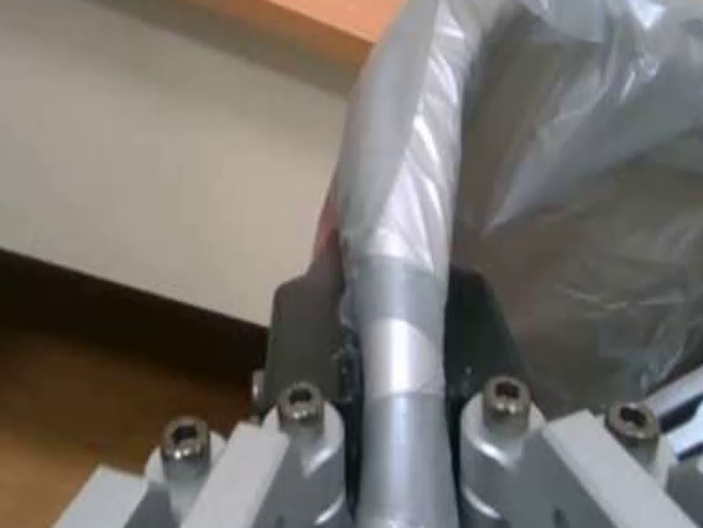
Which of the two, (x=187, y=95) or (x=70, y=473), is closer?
(x=187, y=95)

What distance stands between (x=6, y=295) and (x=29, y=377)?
100mm

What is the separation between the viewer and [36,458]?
0.546 m

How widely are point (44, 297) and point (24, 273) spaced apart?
3.7 cm

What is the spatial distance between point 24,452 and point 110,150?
0.982ft

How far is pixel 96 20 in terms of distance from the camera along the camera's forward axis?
1.078ft

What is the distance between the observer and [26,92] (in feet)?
1.118

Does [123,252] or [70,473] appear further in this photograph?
[70,473]

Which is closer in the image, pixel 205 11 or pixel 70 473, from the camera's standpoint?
pixel 205 11

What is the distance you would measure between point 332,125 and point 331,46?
0.148ft

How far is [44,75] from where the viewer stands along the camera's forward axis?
33.8 cm

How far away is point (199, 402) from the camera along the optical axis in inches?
25.78

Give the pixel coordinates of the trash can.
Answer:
(397, 262)

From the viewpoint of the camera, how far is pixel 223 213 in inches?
15.09

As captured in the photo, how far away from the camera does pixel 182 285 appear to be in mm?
400

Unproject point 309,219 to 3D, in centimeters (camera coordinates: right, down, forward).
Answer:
(-2.7, -2.1, 39.1)

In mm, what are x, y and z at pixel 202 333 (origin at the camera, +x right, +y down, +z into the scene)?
(-180, 62, 730)

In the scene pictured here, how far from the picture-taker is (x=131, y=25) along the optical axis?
33.2 cm
